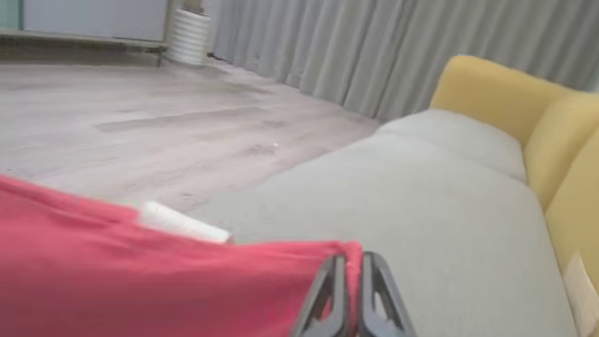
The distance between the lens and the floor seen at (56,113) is 177.2 cm.
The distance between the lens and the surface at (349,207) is 64.3 cm.
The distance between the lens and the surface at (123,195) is 127.3 cm.
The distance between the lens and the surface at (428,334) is 40.2 cm.
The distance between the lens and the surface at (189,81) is 295.0 cm.
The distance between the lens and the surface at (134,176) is 141.8 cm.
